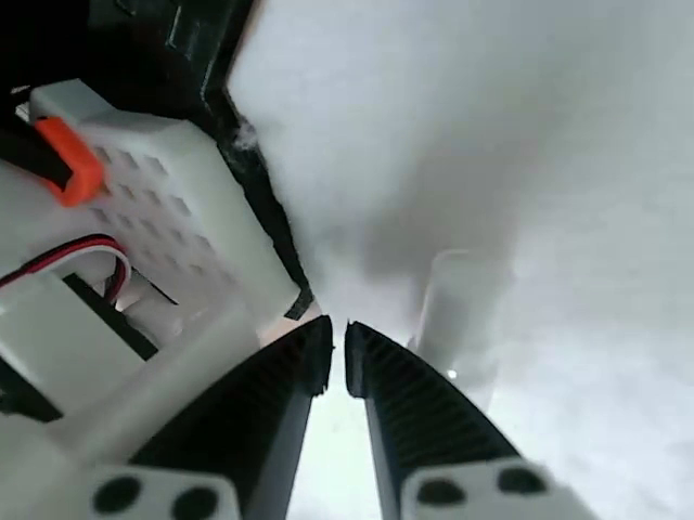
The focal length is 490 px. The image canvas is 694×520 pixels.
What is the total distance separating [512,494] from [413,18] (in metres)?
0.094

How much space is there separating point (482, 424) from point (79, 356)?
113 millimetres

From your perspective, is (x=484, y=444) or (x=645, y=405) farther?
(x=645, y=405)

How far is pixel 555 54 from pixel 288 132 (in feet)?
0.233

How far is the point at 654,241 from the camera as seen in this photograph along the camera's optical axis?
0.104m

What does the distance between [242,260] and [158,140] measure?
4.1 centimetres

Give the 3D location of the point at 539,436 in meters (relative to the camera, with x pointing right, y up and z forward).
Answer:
(0.056, -0.053, 0.149)

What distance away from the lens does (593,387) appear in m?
0.131

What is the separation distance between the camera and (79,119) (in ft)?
0.484

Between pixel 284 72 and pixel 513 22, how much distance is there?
58mm

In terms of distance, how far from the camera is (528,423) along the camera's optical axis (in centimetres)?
14.9

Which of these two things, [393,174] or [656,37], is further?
[393,174]

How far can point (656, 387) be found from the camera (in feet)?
0.398

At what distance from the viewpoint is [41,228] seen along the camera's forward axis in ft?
0.490

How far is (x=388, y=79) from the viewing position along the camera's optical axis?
0.378 feet

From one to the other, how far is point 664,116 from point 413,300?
3.12 inches

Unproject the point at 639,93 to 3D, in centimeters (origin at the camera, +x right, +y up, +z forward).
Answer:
(5.3, 3.1, 9.2)

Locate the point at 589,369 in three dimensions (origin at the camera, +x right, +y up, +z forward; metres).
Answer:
(0.062, -0.029, 0.129)

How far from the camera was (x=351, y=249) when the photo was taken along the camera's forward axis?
14.9 cm

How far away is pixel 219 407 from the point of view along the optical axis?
99mm

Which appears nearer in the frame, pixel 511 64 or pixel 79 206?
pixel 511 64
